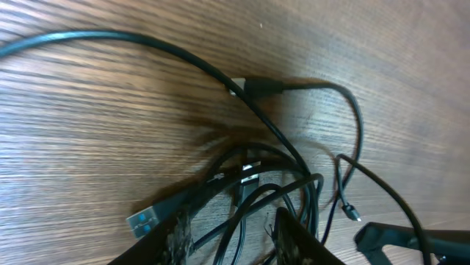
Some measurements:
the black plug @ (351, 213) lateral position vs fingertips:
right by 105 millimeters
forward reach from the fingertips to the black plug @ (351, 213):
89 millimeters
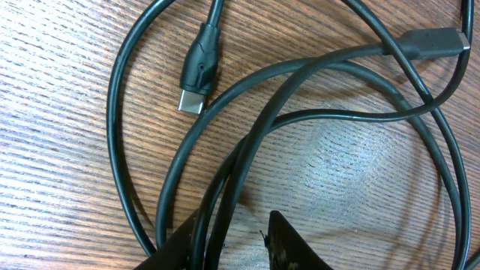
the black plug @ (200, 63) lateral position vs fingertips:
left by 11 millimeters
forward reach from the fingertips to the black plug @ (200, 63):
7 millimeters
